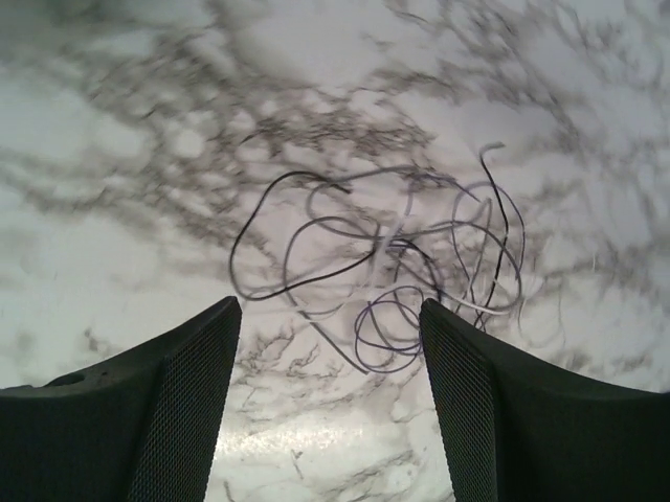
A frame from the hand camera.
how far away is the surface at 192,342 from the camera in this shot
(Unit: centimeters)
It's roughly 9.9 cm from the lens.

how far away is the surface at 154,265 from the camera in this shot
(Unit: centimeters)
It's roughly 28.5 cm from the lens.

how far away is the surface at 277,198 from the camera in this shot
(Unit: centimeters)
It's roughly 32.3 cm from the lens.

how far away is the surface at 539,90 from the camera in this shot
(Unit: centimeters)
It's roughly 45.3 cm from the lens.

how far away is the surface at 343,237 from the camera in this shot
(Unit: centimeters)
It's roughly 35.1 cm from the lens.

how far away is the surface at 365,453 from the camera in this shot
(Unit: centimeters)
It's roughly 37.1 cm from the lens.

